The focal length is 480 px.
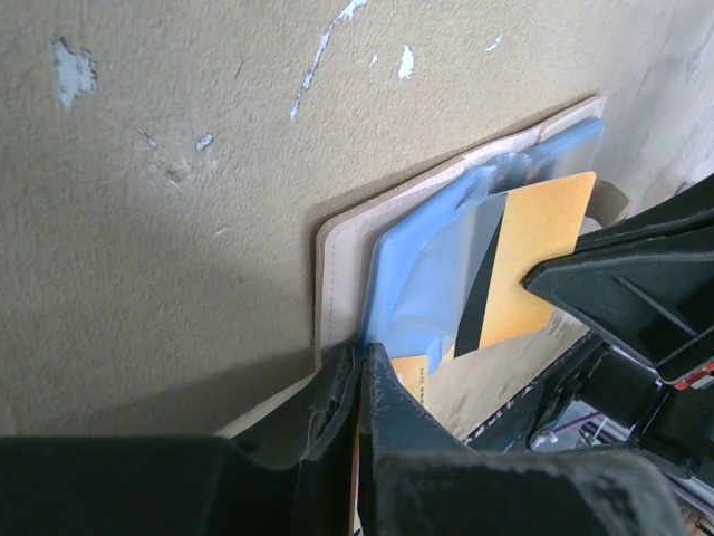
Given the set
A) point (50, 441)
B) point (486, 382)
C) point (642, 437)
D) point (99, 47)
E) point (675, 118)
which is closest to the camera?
point (50, 441)

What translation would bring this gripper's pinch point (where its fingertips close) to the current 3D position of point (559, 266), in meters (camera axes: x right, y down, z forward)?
(0.077, -0.027, 0.032)

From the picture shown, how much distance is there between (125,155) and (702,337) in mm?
219

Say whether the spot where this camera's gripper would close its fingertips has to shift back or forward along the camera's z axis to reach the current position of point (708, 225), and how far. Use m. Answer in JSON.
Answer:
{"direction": "forward", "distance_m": 0.036}

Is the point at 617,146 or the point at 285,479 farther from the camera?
the point at 617,146

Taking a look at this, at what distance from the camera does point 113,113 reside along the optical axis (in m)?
0.076

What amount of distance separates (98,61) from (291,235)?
0.053 metres

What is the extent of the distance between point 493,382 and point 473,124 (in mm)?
201

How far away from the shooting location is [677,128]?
330 mm

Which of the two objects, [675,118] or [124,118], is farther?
[675,118]

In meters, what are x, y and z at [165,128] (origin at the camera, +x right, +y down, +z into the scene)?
(-0.032, -0.023, 0.082)

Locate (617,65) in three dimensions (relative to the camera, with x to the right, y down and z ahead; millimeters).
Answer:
(113, -88, 201)

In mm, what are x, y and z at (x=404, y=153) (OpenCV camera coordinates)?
(13, -31, 129)

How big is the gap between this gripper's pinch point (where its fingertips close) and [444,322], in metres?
0.045

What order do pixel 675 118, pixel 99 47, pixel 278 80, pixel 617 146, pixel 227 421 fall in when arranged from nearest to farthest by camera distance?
pixel 99 47
pixel 278 80
pixel 227 421
pixel 617 146
pixel 675 118

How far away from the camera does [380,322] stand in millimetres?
148

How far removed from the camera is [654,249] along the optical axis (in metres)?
0.179

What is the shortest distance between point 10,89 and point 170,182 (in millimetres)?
26

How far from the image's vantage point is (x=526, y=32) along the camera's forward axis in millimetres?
142

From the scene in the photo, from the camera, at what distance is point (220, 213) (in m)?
0.098

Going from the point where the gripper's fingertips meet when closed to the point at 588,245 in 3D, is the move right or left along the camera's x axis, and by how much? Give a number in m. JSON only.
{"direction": "right", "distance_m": 0.093}

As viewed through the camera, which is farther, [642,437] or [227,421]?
[642,437]

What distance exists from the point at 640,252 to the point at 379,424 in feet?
0.485

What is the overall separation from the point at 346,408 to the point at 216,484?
6.2cm

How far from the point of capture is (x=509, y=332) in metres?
0.213

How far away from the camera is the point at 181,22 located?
0.250 ft

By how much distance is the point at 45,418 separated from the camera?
93mm
